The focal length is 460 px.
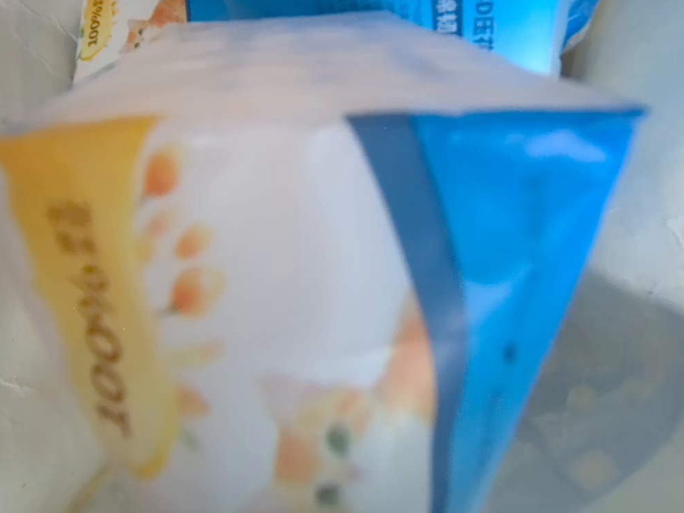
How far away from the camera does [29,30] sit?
154 mm

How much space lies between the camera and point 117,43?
0.159 metres

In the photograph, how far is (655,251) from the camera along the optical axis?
190 millimetres

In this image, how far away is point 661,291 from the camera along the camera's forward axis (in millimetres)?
194

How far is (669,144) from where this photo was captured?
17.2 cm

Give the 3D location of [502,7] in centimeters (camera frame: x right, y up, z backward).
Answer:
(3.5, 5.2, -10.2)

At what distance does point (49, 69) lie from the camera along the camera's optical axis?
165mm

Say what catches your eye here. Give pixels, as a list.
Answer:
- tissue pack (299,310)

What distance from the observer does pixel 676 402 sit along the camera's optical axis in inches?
7.75

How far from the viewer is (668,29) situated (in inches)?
6.44

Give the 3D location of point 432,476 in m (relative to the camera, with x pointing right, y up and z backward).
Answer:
(0.010, -0.023, -0.055)
